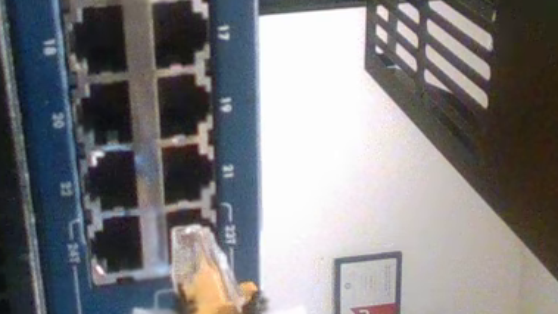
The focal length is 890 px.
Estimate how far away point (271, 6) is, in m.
0.969
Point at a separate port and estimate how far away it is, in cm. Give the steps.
Location: (178, 25)
Endpoints: (179, 2), (182, 64)
Apparent size = sqrt((182 - 179)^2 + (64 - 2)^2) = 62 px
Actual size ≈ 1.2 cm
Depth = focal length * actual size / apparent size = 890 * 1.2 / 62 = 17.2 cm
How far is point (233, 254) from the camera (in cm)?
18.4
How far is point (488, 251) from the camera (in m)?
5.001
